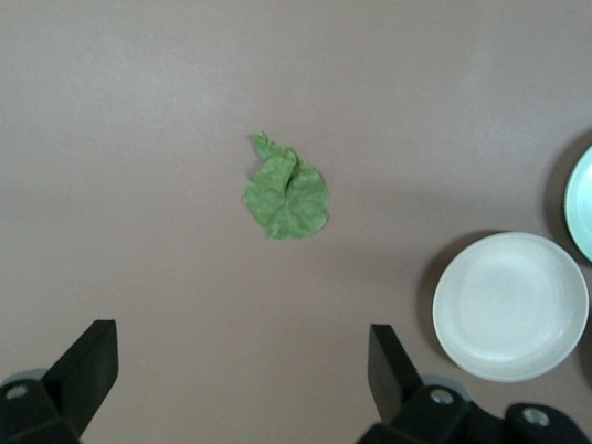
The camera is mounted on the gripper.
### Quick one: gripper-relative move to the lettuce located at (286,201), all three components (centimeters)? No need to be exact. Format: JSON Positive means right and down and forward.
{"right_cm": 3, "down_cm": 0, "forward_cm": 40}

